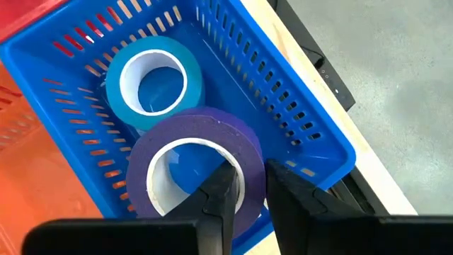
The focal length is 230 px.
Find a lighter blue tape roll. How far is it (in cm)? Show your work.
Pixel: (154, 52)
Opposite edges: (109, 101), (195, 59)
Size in the image = sqrt((195 - 109)**2 + (101 - 59)**2) = 96 px
True size ~ 5.9 cm
Distance = focal length * true size / size in the image = 230 * 5.9 / 96 = 14.1 cm
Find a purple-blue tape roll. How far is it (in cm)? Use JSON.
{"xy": [203, 124], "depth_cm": 9.4}
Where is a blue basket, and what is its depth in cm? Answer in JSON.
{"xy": [57, 55], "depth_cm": 13.1}
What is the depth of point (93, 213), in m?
0.16
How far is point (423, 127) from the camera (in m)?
0.99
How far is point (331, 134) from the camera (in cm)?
11.2
